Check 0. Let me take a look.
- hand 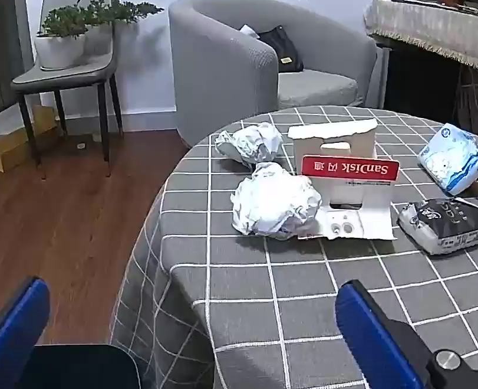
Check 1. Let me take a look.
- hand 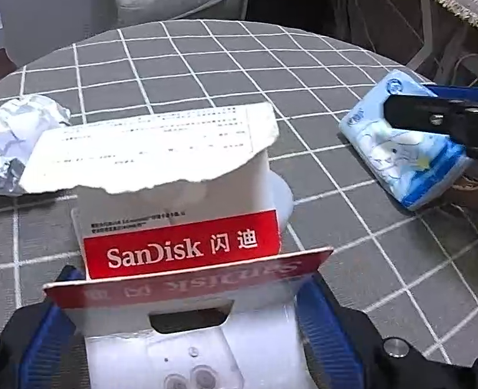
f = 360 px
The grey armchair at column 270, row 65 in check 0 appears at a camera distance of 0.94 m.
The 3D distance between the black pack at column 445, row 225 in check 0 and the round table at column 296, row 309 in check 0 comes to 0.14 m.
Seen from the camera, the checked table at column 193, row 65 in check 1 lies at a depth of 0.26 m.
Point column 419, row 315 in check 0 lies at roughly 0.20 m from the camera.
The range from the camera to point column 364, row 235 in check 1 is 0.18 m.
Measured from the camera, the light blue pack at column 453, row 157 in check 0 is 0.33 m away.
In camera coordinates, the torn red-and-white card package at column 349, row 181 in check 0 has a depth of 0.27 m.
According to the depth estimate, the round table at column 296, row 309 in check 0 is 0.21 m from the camera.
